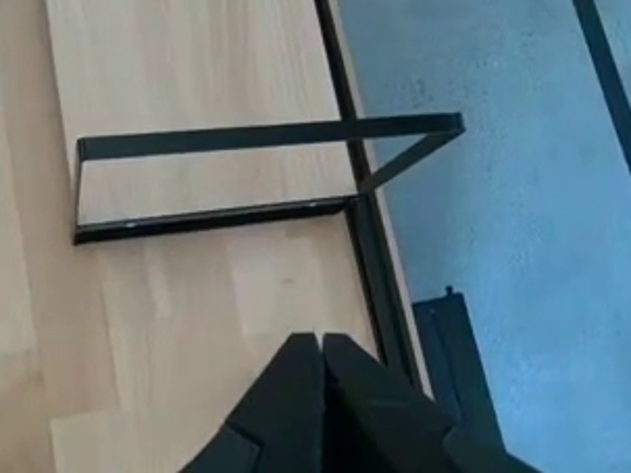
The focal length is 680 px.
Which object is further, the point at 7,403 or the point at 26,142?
the point at 26,142

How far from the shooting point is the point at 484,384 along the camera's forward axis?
96.4cm

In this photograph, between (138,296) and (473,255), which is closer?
(138,296)

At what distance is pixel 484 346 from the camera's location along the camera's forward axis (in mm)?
1550

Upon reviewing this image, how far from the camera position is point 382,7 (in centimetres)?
168.3

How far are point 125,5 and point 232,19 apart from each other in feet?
0.25

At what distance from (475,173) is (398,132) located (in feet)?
4.42

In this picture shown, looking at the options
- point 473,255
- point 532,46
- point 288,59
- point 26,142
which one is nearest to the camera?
point 26,142

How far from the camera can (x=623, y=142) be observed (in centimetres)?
184.1

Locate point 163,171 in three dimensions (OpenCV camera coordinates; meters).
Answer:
(-0.102, -0.043, 0.443)

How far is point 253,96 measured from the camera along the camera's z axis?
48.1 cm

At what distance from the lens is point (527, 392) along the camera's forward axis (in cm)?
156.1

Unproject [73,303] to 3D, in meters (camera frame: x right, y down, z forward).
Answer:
(-0.164, 0.045, 0.443)

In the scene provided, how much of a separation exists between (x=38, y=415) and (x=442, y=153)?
1.35 meters

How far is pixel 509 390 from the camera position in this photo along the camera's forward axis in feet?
5.07

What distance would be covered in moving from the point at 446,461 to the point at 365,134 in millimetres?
291

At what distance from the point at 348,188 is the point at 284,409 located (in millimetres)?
421

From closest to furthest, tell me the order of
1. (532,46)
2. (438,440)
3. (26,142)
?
(438,440) < (26,142) < (532,46)

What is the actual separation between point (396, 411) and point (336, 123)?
10.84 inches

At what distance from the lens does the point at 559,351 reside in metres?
1.62

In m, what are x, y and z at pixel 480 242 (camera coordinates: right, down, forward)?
(0.376, 0.015, 1.614)

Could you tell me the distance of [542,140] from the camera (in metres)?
1.75

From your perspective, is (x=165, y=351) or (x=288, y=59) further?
(x=288, y=59)
